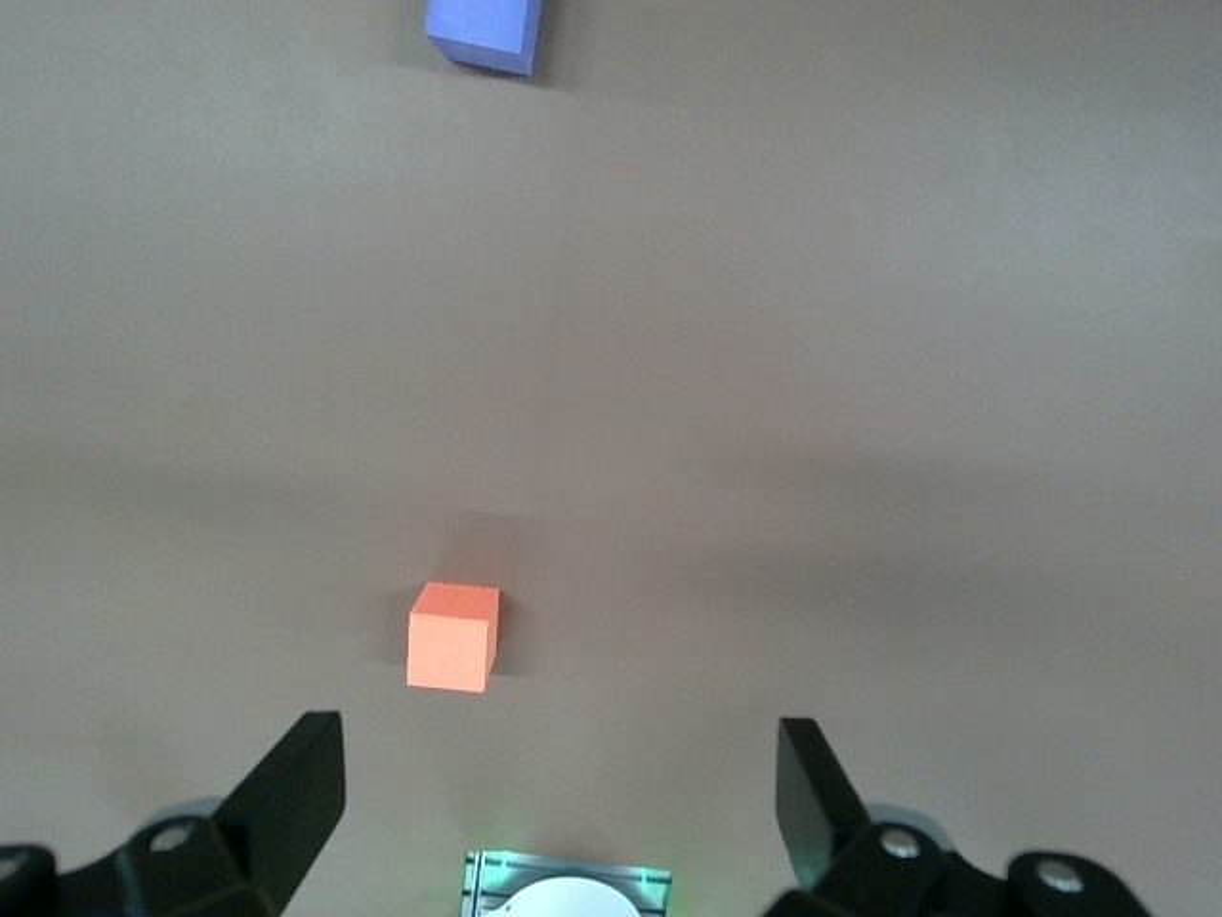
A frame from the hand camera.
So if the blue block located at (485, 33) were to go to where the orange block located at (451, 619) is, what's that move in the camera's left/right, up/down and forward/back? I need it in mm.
left by 44 mm / down by 382 mm / forward by 104 mm
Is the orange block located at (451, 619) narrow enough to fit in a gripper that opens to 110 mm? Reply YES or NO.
YES
